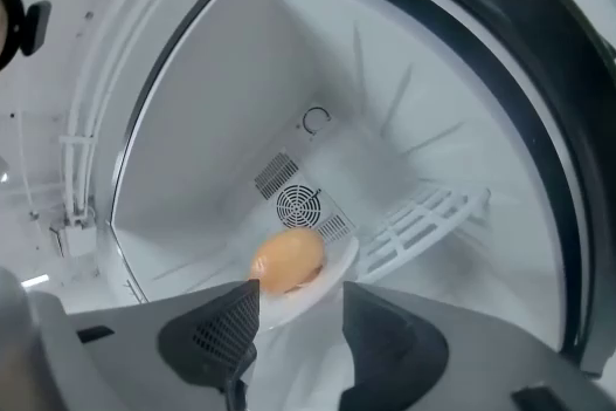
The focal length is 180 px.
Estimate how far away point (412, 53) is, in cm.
6.6
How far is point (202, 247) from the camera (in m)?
0.304
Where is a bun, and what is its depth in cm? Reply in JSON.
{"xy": [290, 259], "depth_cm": 17.6}
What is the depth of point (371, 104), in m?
0.169
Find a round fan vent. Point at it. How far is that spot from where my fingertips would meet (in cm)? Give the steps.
Where the fingertips would meet: at (289, 277), depth: about 10.7 cm
Round fan vent: at (302, 206), depth: about 30.5 cm
Ahead = object depth - fingertip depth = 30.5 - 10.7 = 19.8 cm
Right of the fingertips: about 1.0 cm
Down from the fingertips: about -3.1 cm
Distance = sqrt(ahead^2 + right^2 + down^2) = sqrt(19.8^2 + 1.0^2 + (-3.1)^2) = 20.1 cm
